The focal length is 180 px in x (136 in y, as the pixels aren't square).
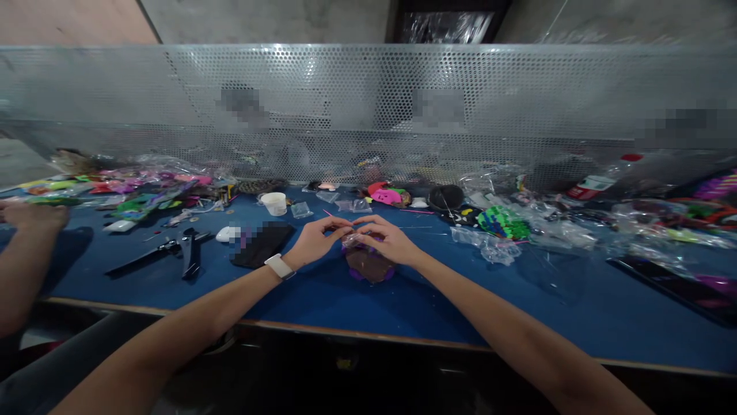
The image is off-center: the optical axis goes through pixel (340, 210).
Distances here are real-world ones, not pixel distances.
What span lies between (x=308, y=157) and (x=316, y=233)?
76.9 cm

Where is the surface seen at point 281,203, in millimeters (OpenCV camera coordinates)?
(-176, -26, 531)

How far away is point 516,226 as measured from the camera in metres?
0.494

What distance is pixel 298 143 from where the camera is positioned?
109.6 centimetres

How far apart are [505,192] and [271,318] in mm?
876

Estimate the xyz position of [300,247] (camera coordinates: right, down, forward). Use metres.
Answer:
(-0.075, 0.094, 0.335)

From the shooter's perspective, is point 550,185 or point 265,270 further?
point 550,185

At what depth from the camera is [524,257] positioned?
1.377ft

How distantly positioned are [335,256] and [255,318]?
0.197 meters

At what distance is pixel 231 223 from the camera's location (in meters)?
0.491

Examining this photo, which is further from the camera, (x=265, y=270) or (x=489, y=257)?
(x=489, y=257)

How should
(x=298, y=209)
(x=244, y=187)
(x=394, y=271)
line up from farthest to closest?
(x=244, y=187), (x=298, y=209), (x=394, y=271)

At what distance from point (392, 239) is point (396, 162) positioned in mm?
730

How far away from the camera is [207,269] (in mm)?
386

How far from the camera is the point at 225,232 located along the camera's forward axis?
1.526 ft

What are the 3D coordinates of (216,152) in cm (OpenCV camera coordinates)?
(-67.7, -41.0, 98.0)

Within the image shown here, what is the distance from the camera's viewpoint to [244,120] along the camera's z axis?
107.6 centimetres

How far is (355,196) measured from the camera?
630mm

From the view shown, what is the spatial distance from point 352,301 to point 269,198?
1.321 ft

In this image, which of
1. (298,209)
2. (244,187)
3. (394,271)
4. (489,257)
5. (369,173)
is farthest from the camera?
(369,173)

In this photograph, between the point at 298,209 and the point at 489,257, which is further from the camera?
the point at 298,209

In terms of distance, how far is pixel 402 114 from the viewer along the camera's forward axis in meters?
1.192

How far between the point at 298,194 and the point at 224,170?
360 mm
